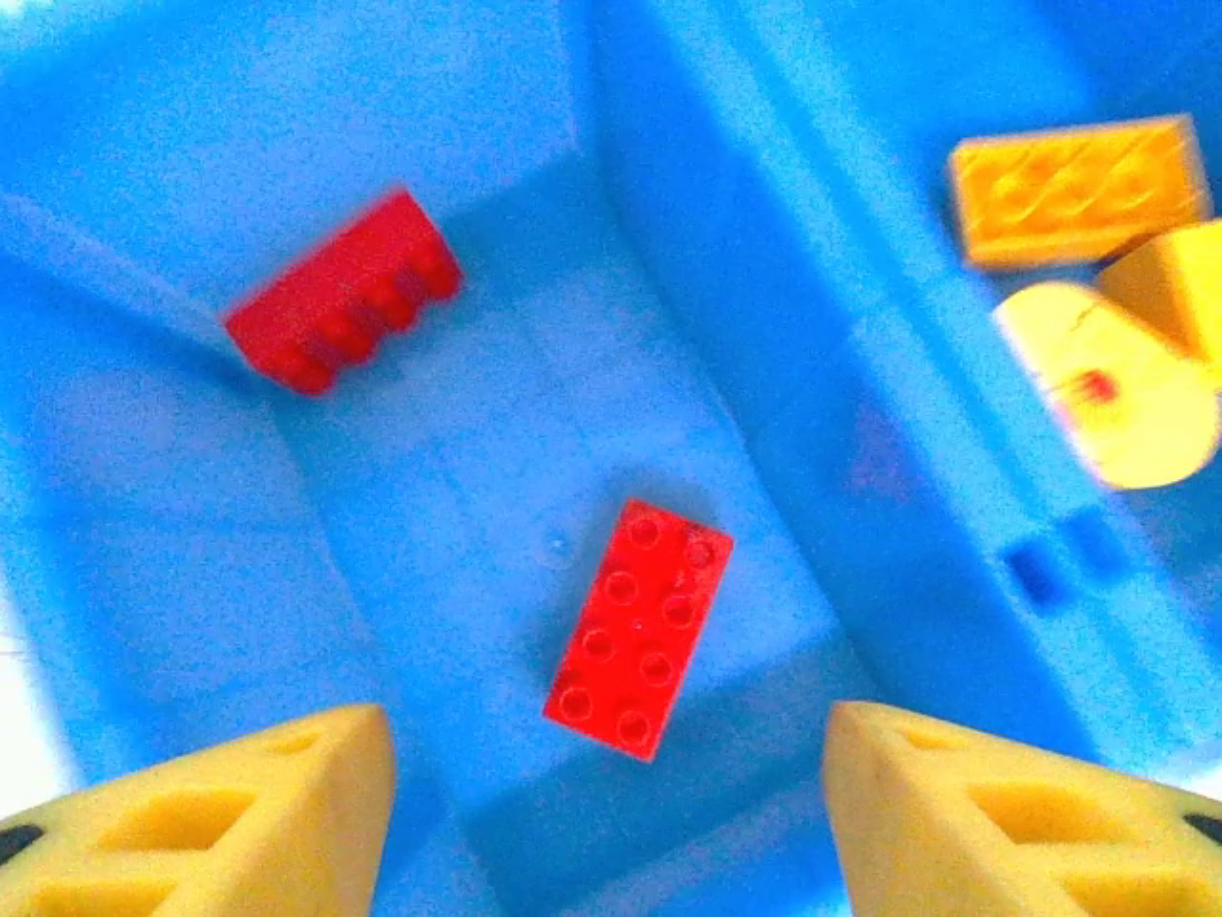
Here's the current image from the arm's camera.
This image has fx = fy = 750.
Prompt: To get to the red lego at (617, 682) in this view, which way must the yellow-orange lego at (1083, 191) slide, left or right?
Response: left

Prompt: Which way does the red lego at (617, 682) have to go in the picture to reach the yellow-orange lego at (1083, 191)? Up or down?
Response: up

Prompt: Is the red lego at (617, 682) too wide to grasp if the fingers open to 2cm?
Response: yes

